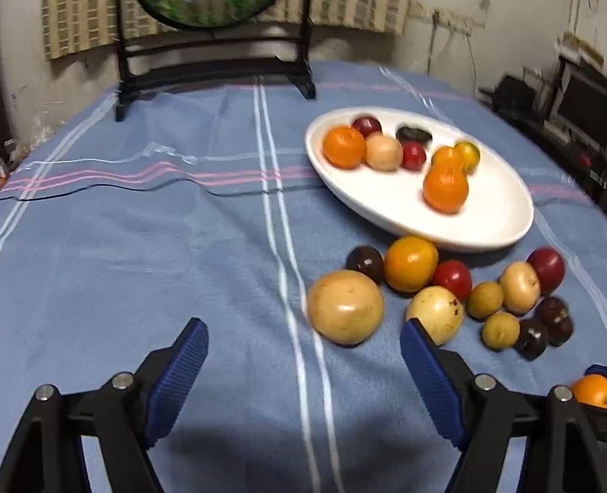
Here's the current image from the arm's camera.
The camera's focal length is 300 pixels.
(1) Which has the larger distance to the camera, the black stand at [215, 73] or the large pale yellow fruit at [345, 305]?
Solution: black stand
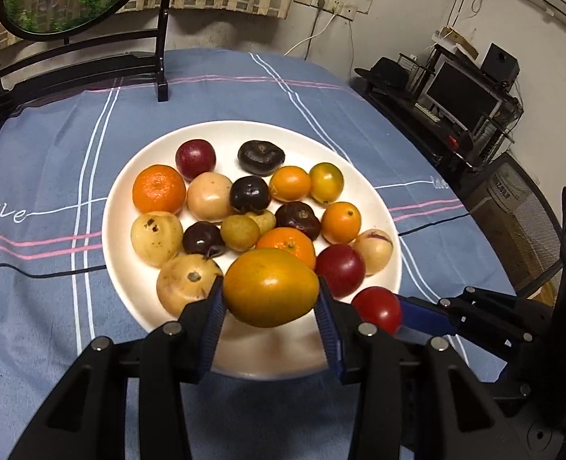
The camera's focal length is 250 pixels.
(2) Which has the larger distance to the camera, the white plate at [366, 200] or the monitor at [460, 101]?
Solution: monitor
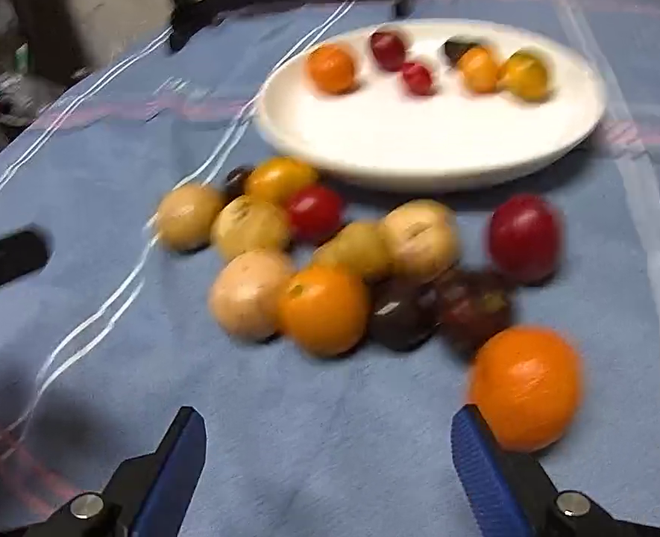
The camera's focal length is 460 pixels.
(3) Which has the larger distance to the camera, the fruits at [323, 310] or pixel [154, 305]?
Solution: pixel [154, 305]
